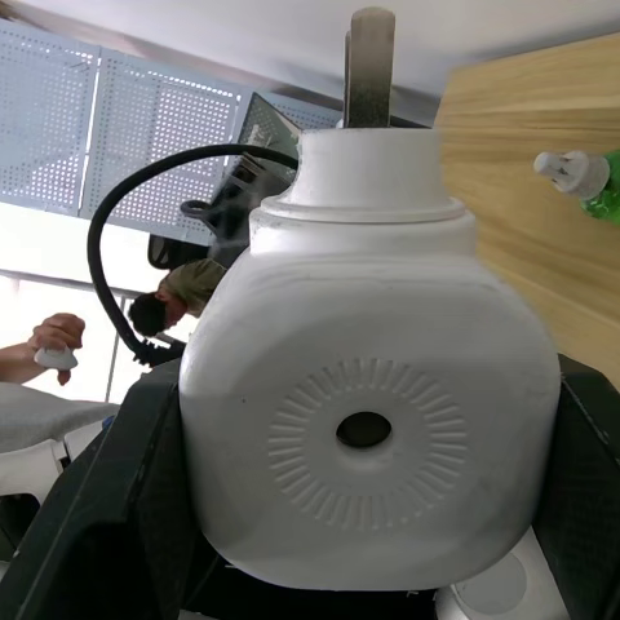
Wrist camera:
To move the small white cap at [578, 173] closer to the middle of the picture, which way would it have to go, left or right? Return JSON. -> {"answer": "left"}
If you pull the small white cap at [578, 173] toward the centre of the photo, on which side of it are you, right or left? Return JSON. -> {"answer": "left"}
